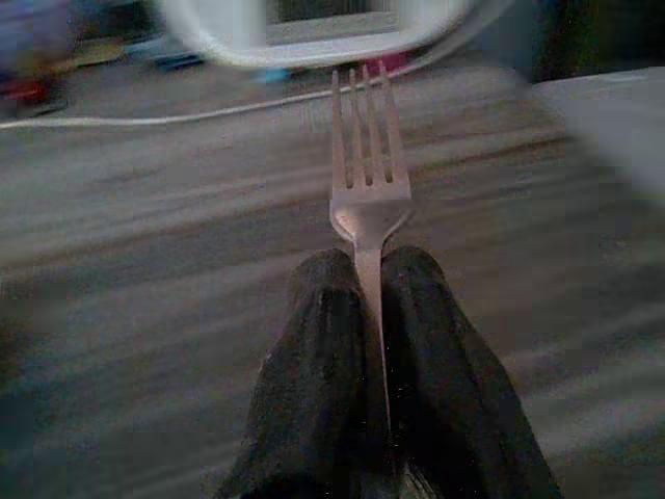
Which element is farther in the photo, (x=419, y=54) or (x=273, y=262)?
(x=419, y=54)

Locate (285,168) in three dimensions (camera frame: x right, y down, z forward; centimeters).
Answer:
(-2.9, -4.5, 25.5)

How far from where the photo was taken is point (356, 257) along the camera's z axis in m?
0.101

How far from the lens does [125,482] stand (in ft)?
0.411

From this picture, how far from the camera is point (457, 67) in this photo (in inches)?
13.56

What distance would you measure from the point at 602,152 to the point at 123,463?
0.268 metres

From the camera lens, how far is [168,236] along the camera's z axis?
215 mm

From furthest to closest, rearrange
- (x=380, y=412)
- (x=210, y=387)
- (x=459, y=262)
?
1. (x=459, y=262)
2. (x=210, y=387)
3. (x=380, y=412)

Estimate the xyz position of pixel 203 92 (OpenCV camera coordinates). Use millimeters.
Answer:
(-115, -133, 367)

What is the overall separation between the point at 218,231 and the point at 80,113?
0.802ft

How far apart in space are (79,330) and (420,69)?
0.310m

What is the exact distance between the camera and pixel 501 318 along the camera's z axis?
0.509ft

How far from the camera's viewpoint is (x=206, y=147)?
0.289 metres

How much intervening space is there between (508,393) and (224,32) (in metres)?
0.352

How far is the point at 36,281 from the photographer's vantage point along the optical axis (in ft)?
0.653

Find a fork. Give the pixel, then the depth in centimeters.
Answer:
(368, 186), 12.1 centimeters

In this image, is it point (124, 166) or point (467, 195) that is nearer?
point (467, 195)

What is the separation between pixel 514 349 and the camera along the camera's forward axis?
0.475 ft
